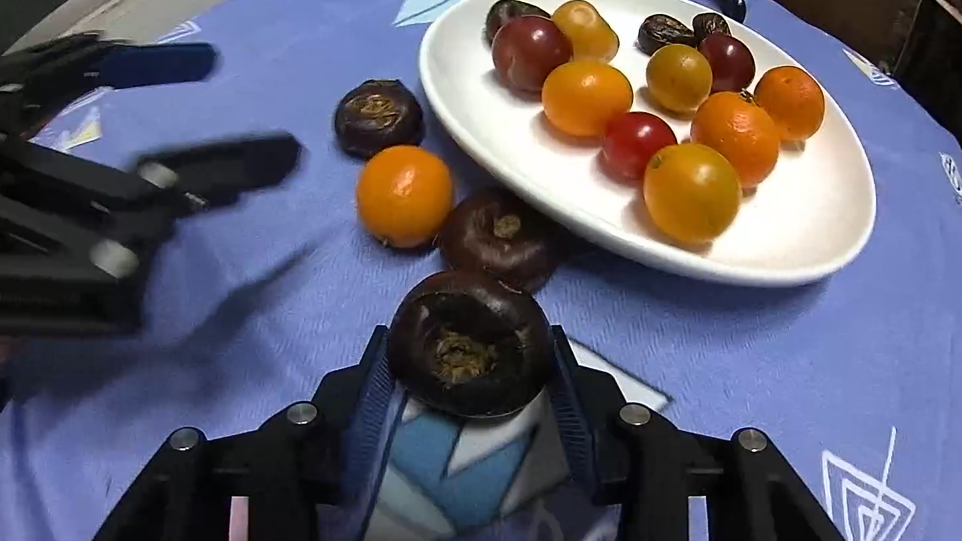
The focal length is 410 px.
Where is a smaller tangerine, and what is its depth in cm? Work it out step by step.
Pixel: (406, 186)
Opposite edges: (378, 239), (428, 152)
Apparent size = √((428 - 378)² + (239 - 152)²) = 100 px
Actual size ≈ 3.5 cm
Depth = focal length × actual size / apparent size = 410 × 3.5 / 100 = 14.3 cm
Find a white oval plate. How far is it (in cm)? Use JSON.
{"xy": [806, 222], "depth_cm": 14.6}
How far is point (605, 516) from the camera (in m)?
0.094
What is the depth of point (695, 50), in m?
0.174
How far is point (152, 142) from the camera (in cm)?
19.7
